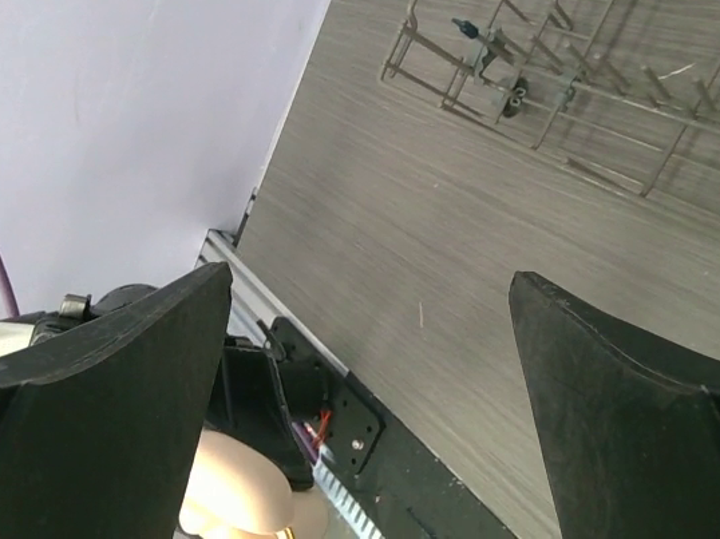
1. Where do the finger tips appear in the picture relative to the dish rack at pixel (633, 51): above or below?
Below
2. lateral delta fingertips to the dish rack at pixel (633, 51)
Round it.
20 cm right
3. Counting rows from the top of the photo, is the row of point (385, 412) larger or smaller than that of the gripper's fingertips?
Larger
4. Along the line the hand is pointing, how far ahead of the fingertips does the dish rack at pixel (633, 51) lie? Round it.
About 27 cm
